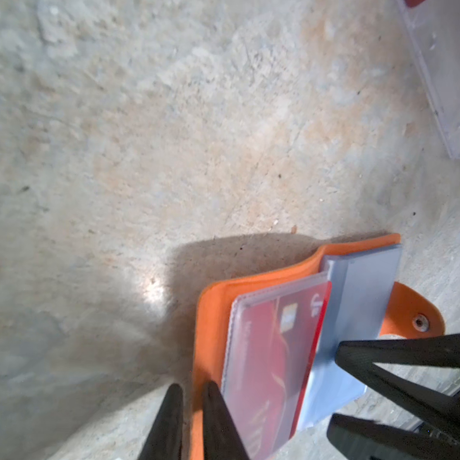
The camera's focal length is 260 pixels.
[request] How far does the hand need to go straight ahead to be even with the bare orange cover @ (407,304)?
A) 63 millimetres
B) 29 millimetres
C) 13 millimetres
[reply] A
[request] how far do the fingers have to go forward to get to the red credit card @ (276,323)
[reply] 13 millimetres
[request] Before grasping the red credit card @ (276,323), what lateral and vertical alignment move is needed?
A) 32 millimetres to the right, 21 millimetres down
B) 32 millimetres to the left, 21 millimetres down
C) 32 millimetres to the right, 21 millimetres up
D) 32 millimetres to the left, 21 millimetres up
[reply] C
